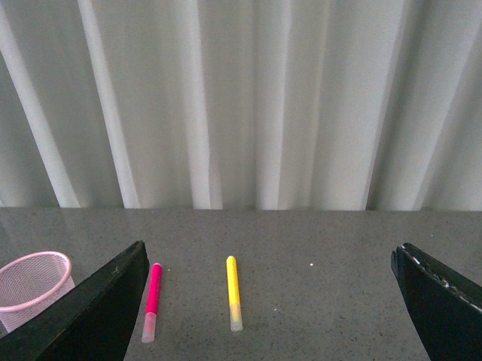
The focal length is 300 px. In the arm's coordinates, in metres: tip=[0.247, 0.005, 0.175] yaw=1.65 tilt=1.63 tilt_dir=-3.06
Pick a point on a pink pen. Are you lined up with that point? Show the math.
Pink pen: pixel (156, 274)
Going straight down, the gripper lands: below the image
Gap right in the image ≈ -0.151 m
Gap up in the image ≈ 0.277 m
Image right, in the arm's axes = (cos(yaw), sin(yaw)) = (cos(1.65), sin(1.65)) = (-0.079, 0.997)
Image up, in the arm's axes = (-sin(yaw), cos(yaw)) = (-0.997, -0.079)
Move = gap right × image right + gap up × image up = -0.151 × (-0.079, 0.997) + 0.277 × (-0.997, -0.079) = (-0.264, -0.172) m
Target = tip + move = (0.247, 0.005) + (-0.264, -0.172) = (-0.017, -0.167) m
Distance to move = √((-0.264)² + (-0.172)²) = 0.315 m
Lined up (within 0.02 m)? 0.315 ≥ 0.02, so no
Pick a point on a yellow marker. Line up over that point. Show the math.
Yellow marker: pixel (233, 287)
Going straight down, the gripper lands: below the image
Gap right in the image ≈ -0.027 m
Gap up in the image ≈ 0.251 m
Image right, in the arm's axes = (cos(yaw), sin(yaw)) = (cos(1.65), sin(1.65)) = (-0.079, 0.997)
Image up, in the arm's axes = (-sin(yaw), cos(yaw)) = (-0.997, -0.079)
Move = gap right × image right + gap up × image up = -0.027 × (-0.079, 0.997) + 0.251 × (-0.997, -0.079) = (-0.248, -0.047) m
Target = tip + move = (0.247, 0.005) + (-0.248, -0.047) = (-0.001, -0.042) m
Distance to move = √((-0.248)² + (-0.047)²) = 0.252 m
Already lined up (within 0.02 m)? 0.252 ≥ 0.02, so no
